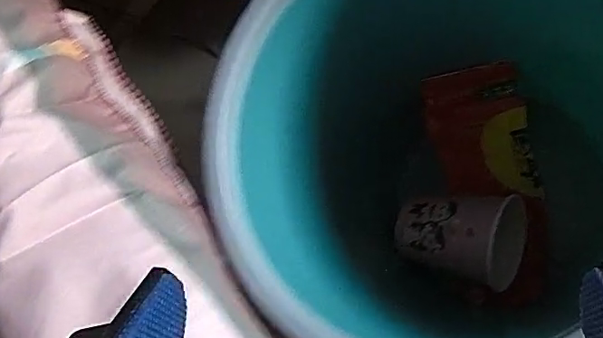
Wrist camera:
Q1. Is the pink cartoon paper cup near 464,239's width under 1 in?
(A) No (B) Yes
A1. A

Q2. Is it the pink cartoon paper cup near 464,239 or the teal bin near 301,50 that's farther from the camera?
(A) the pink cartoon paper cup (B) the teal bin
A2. A

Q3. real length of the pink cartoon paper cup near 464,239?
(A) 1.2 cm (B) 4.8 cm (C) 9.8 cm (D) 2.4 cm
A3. C

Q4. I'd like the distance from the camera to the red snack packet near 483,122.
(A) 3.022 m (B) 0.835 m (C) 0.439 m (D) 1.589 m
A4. C

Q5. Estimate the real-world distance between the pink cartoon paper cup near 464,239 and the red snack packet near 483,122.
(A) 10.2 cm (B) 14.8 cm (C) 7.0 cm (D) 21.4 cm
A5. A

